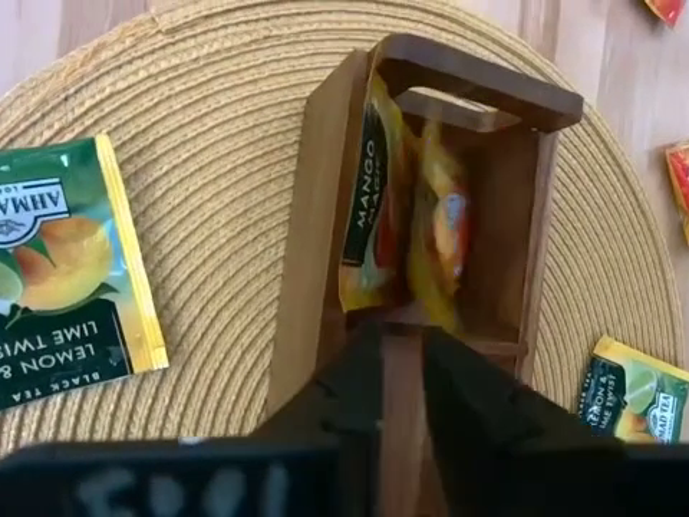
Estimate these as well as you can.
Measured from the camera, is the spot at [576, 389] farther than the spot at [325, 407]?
yes
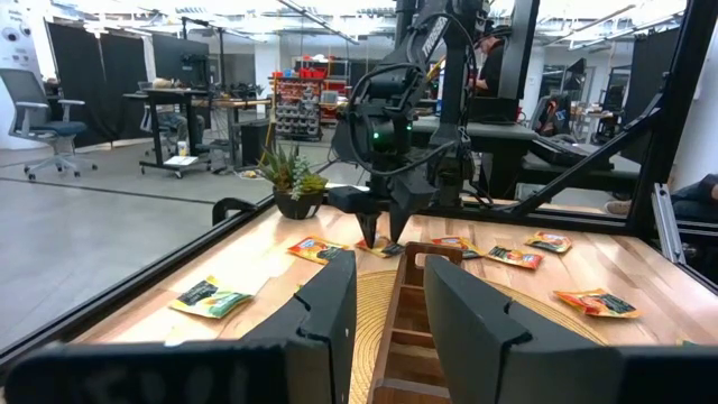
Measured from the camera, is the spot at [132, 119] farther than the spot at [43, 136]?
yes
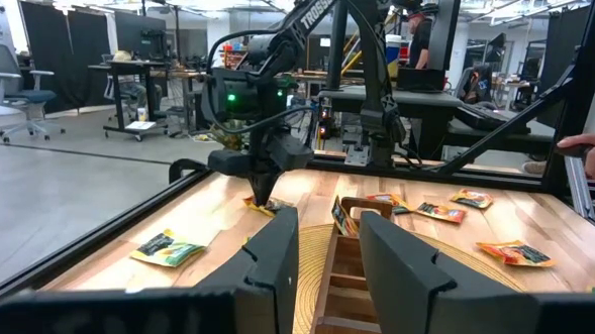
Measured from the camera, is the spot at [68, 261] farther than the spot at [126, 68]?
no
